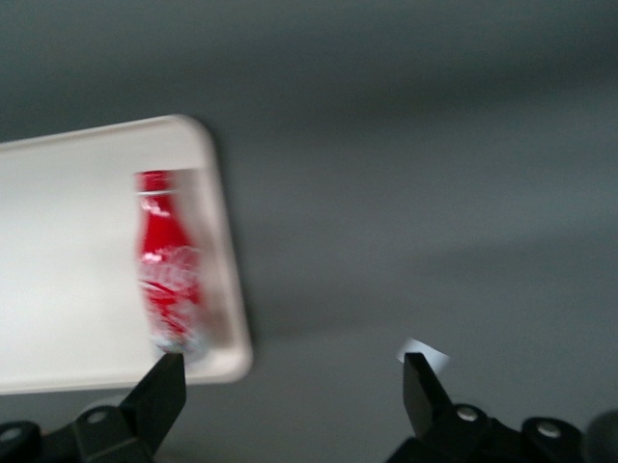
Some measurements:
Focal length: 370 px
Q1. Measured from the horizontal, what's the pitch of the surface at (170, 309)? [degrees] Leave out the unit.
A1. 13

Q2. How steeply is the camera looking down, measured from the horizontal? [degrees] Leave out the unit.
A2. 77

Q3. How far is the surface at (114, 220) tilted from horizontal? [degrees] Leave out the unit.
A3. 1

